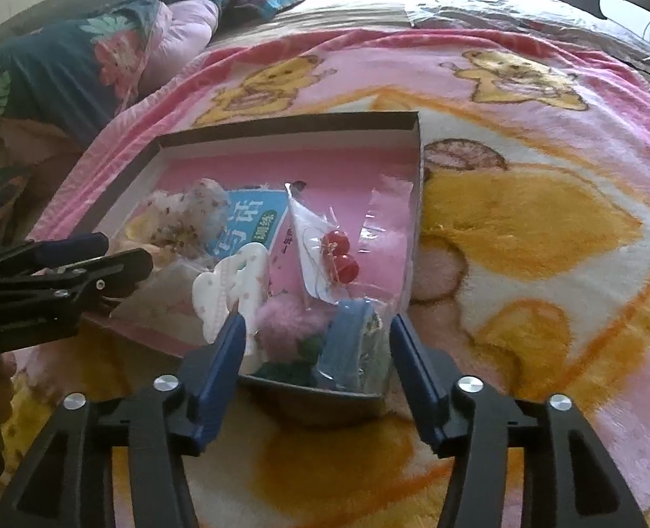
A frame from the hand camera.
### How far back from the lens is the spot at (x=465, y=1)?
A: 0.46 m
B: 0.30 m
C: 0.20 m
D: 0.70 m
D: 0.70 m

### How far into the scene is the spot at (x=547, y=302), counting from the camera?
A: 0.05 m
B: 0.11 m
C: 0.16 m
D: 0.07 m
C: 0.16 m

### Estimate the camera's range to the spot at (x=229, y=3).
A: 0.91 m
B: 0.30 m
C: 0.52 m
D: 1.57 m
A: 0.91 m

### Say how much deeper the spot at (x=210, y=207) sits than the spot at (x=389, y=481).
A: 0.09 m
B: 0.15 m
A: 0.09 m

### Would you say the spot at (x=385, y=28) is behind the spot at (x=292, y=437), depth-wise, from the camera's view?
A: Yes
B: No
A: Yes

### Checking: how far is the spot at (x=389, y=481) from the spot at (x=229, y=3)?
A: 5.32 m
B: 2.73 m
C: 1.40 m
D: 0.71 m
C: 1.40 m

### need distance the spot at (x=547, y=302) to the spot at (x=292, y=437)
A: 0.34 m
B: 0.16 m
B: 0.16 m

